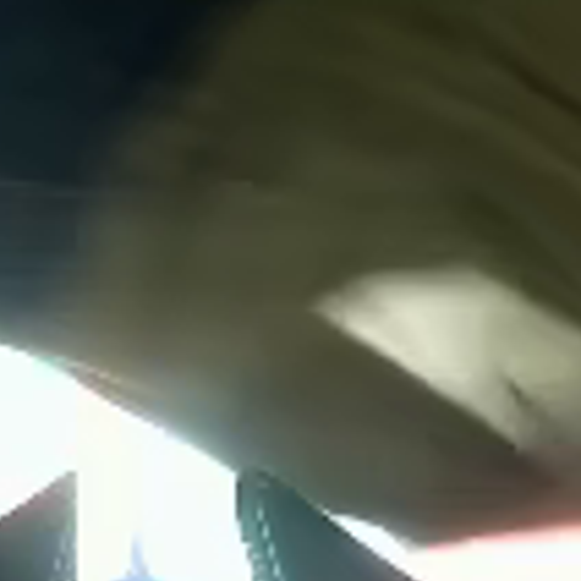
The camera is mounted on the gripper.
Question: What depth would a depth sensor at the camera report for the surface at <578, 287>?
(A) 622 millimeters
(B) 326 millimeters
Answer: B

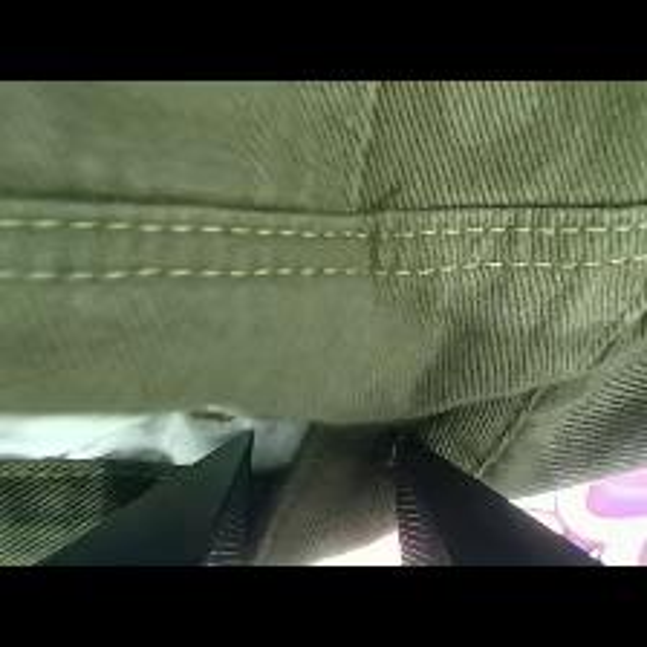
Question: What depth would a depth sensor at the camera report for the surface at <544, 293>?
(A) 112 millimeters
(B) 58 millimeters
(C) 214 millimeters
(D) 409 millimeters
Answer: A

